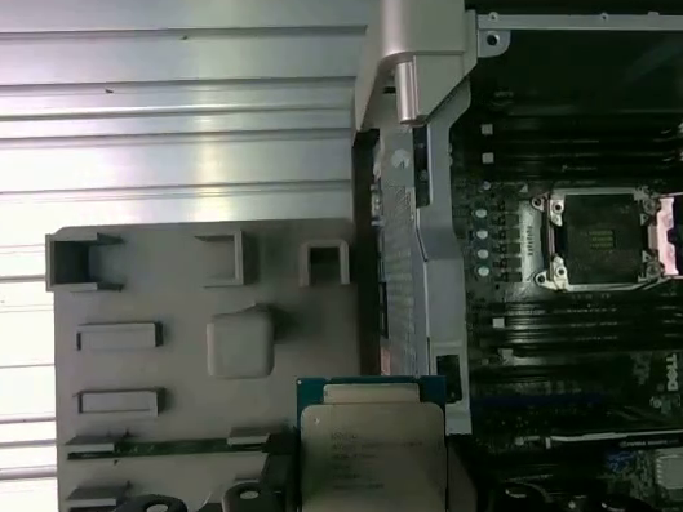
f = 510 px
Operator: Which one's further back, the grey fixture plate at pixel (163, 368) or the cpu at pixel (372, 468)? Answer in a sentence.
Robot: Of the grey fixture plate at pixel (163, 368) and the cpu at pixel (372, 468), the camera is farther from the grey fixture plate.
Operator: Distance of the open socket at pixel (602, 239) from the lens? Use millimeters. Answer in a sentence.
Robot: The camera sees the open socket at pixel (602, 239) at a depth of 371 mm.
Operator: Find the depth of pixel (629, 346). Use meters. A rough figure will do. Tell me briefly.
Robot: The distance between the lens and pixel (629, 346) is 0.37 m.
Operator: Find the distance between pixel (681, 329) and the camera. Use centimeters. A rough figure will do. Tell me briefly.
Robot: In camera coordinates, pixel (681, 329) has a depth of 37 cm.
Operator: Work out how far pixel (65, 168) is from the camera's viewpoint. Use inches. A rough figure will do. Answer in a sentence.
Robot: From where the picture was taken, pixel (65, 168) is about 15 in away.
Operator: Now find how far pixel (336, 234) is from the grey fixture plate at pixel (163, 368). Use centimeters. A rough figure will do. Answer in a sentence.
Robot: A straight line from the grey fixture plate at pixel (163, 368) to pixel (336, 234) would be 16 cm long.
